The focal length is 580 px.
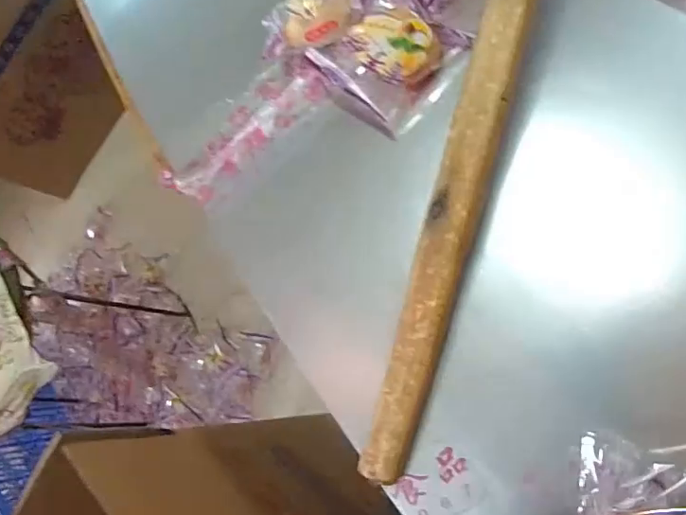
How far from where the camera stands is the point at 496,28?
323mm

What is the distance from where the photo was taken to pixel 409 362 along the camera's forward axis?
1.083 feet

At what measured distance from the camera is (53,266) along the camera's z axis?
1.40m

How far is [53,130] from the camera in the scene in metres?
1.28

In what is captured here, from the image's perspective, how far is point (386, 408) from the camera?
0.33 meters

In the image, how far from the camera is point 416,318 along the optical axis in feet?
1.08

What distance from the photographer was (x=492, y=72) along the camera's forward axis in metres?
0.32

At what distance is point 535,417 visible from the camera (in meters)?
0.96

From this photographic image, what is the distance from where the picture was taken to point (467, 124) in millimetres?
325
